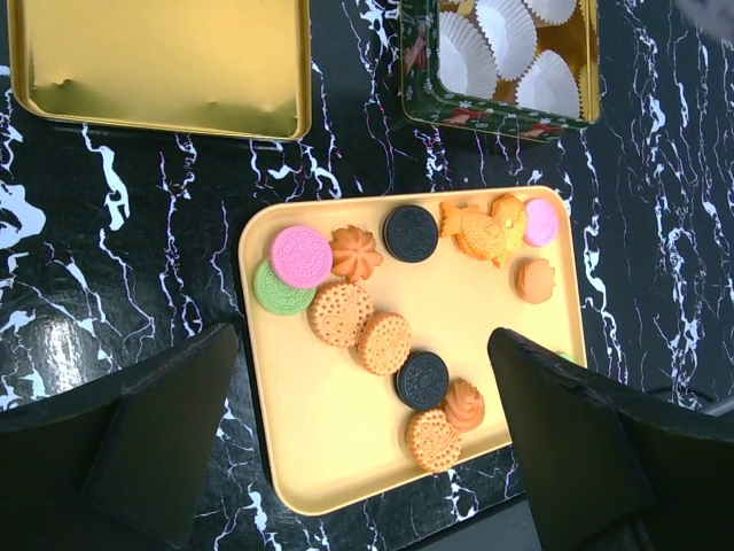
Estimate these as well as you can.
The extra depth of point 680,288 over point 98,355 is 24 cm.
Point 414,400 and point 61,51 differ in depth, and the closer of them is point 61,51.
The picture puts point 279,91 at a depth of 32 cm.
